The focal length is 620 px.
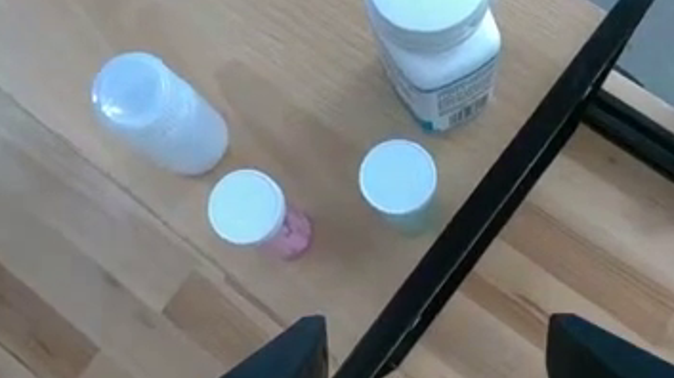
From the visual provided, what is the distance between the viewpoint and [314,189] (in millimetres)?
279

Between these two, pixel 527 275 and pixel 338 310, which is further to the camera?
pixel 527 275

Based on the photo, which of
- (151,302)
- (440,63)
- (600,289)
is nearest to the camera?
(440,63)

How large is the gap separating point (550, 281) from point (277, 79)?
22.5 centimetres

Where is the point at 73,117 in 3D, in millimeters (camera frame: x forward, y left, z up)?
(308, 124, 33)

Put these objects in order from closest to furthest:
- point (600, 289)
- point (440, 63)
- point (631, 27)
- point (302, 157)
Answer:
point (440, 63), point (631, 27), point (302, 157), point (600, 289)

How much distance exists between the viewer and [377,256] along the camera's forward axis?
0.268 m

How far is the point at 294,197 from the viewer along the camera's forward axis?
0.280 metres

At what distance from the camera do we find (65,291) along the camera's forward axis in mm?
451

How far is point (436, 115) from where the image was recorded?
25.0cm

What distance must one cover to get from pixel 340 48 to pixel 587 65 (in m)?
0.111

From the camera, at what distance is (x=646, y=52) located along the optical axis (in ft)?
4.225

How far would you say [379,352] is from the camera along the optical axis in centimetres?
22.9

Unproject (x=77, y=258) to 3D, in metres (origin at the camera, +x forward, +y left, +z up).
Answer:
(0.456, 0.184, -0.050)

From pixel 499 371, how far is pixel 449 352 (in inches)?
1.36

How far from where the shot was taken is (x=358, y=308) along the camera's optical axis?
0.264m

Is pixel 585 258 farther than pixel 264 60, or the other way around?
pixel 585 258

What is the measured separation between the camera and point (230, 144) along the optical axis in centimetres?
29.1

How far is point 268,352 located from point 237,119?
215 mm

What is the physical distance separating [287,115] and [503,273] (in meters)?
0.196

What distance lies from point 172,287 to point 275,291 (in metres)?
0.192

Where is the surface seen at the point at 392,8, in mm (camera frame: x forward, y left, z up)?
(202, -18, 57)

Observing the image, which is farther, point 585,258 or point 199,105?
point 585,258
